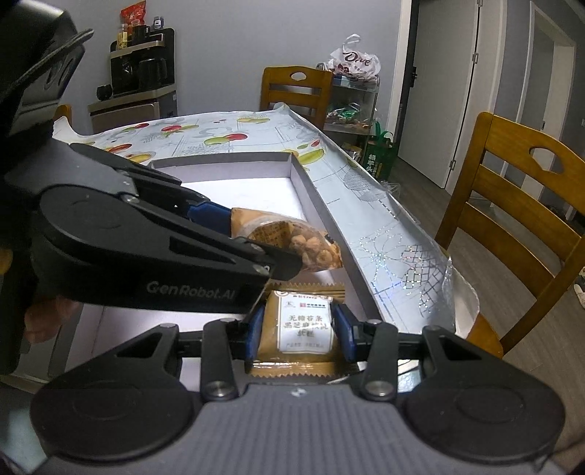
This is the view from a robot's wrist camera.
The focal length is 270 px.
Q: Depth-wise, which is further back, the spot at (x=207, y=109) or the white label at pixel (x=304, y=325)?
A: the spot at (x=207, y=109)
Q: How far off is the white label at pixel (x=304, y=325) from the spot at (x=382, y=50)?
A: ~177.4 centimeters
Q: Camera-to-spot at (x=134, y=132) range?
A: ~61.5 centimeters
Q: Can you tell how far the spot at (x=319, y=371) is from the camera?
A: ~11.9 centimeters
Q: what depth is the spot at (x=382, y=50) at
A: ~130.3 centimeters
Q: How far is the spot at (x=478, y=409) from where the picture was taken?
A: ~4.1 centimeters
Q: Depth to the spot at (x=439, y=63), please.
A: ~189.4 centimeters
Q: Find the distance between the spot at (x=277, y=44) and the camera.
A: ~123.7 centimeters
